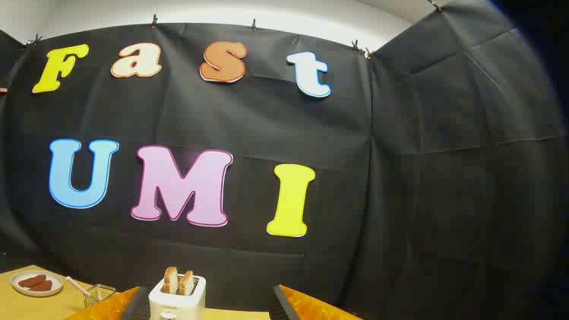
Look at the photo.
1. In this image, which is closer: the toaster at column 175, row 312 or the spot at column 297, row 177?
The toaster at column 175, row 312
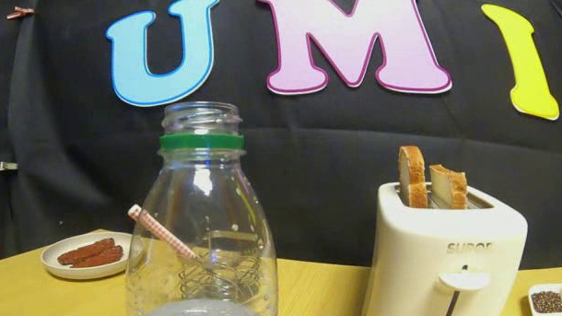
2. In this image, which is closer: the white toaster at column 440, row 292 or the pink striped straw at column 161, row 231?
The pink striped straw
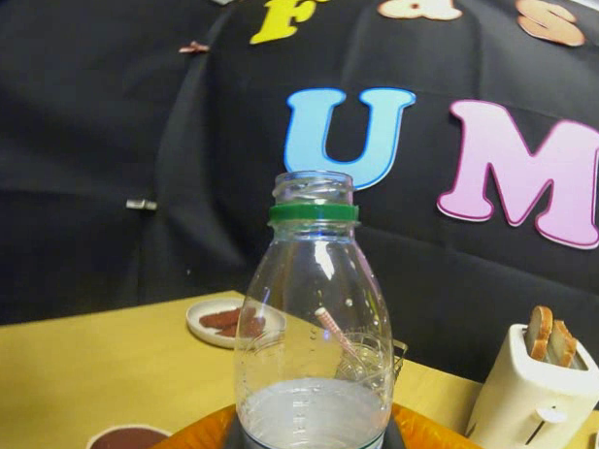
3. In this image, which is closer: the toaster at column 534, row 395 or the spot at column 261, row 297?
The spot at column 261, row 297
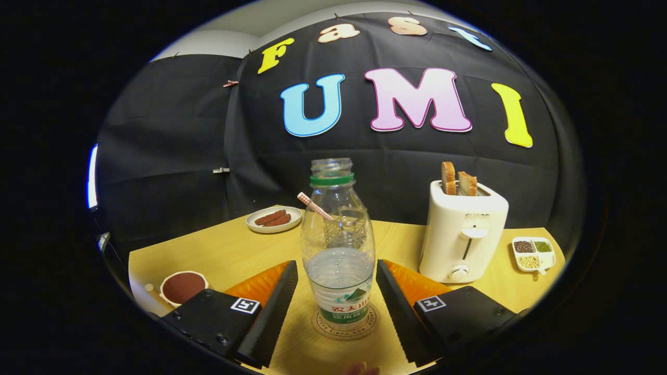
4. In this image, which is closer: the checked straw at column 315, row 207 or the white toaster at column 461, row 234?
The checked straw
